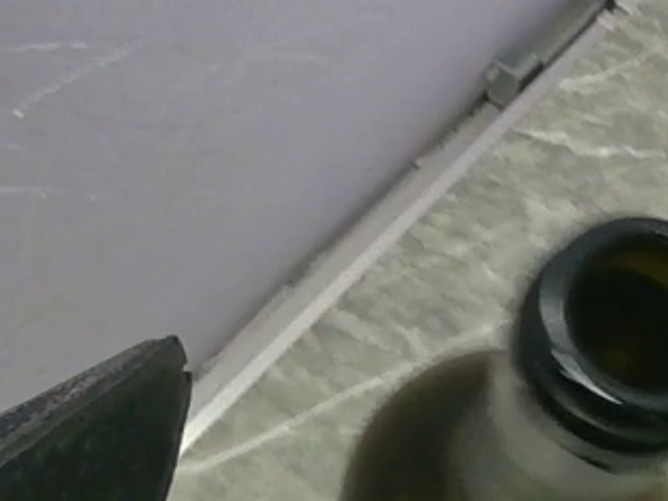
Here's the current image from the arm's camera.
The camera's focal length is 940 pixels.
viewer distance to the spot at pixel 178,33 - 267 millimeters
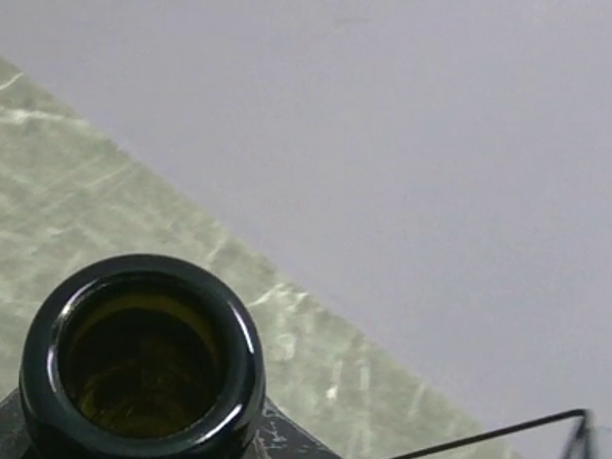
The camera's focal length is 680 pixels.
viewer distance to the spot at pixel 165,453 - 80 millimeters
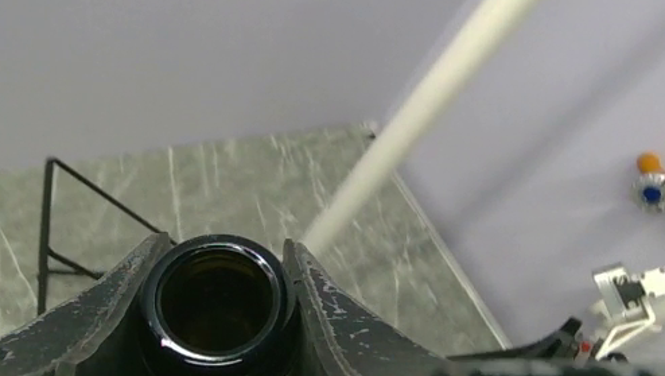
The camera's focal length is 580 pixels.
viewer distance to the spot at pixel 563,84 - 739 millimeters
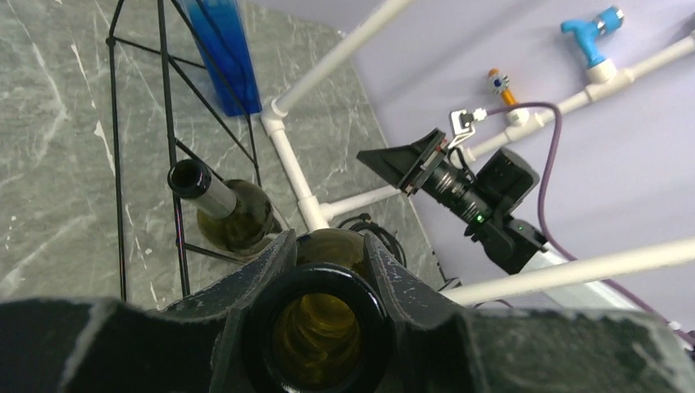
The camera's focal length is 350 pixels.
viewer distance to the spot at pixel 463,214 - 522 millimeters
